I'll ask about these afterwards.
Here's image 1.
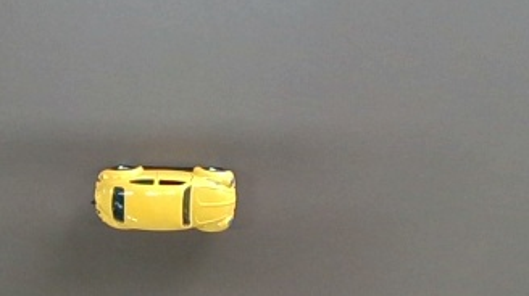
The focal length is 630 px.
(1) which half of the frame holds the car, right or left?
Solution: left
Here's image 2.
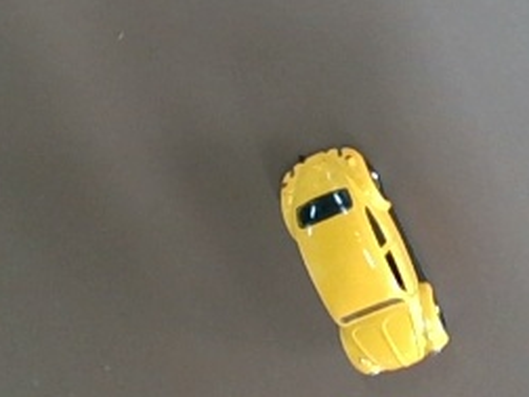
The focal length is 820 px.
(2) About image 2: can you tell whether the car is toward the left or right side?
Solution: right
